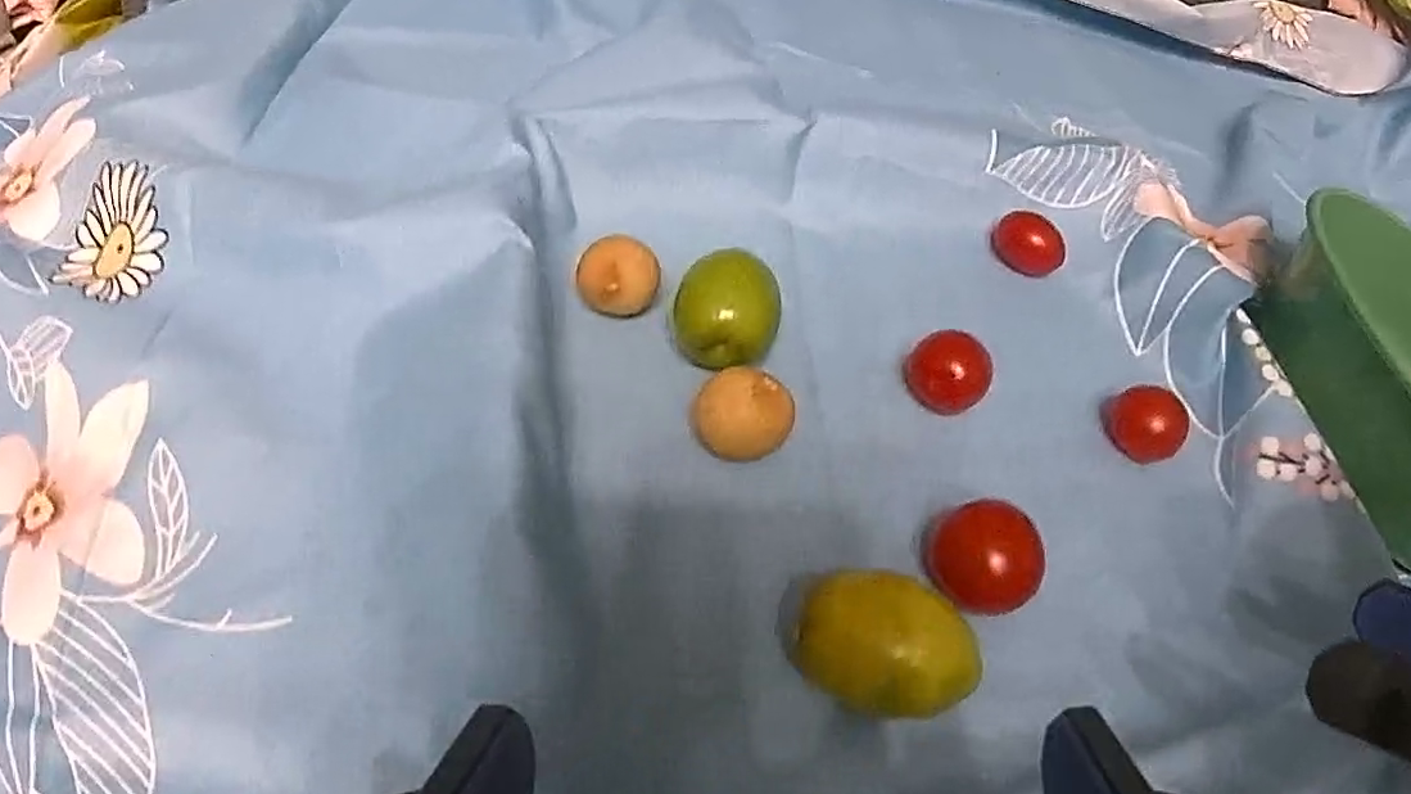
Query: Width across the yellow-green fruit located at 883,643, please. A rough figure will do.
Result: 4 cm.
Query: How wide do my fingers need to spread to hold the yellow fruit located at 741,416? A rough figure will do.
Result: 3 cm.
